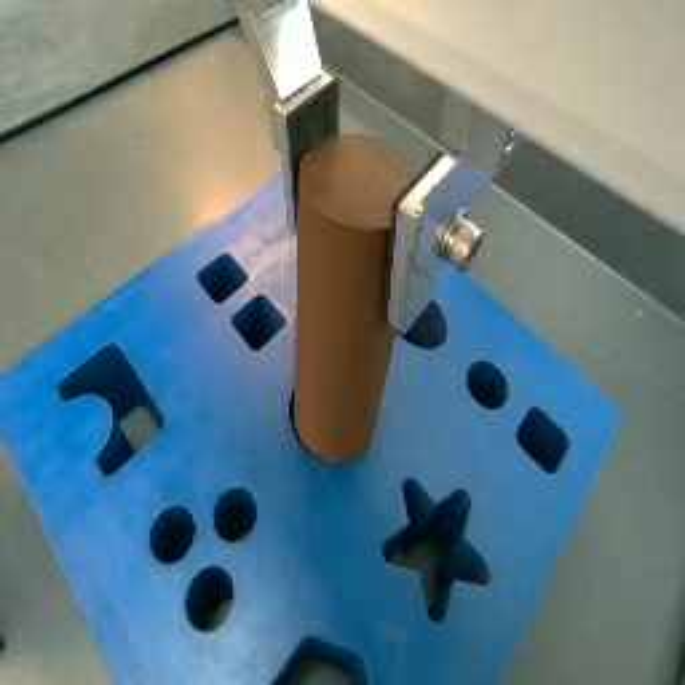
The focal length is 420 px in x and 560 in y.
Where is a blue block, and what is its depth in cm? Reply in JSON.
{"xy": [153, 445], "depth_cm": 19.1}
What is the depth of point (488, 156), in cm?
9.9
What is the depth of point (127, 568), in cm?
16.7
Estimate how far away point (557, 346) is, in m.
0.300
